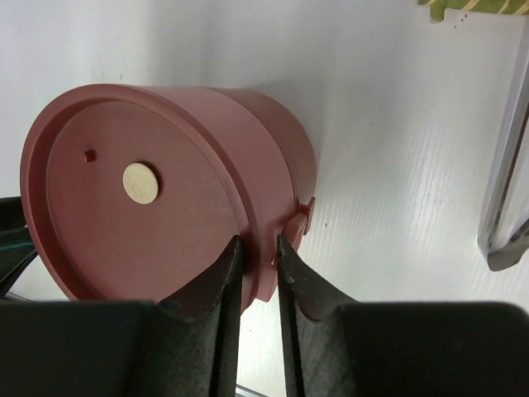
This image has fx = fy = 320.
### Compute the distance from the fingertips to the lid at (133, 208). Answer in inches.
The lid at (133, 208) is 2.8 inches away.

